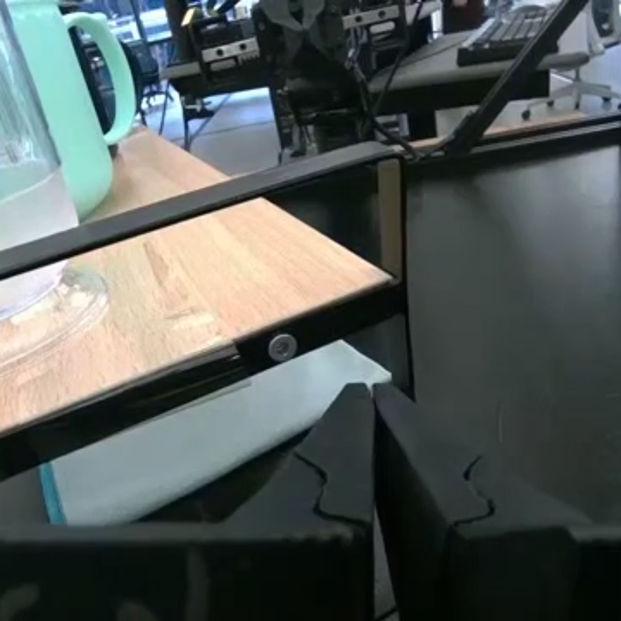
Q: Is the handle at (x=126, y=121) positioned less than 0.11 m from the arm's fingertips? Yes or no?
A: no
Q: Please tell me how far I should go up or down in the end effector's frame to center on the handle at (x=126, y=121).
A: 0.052 m up
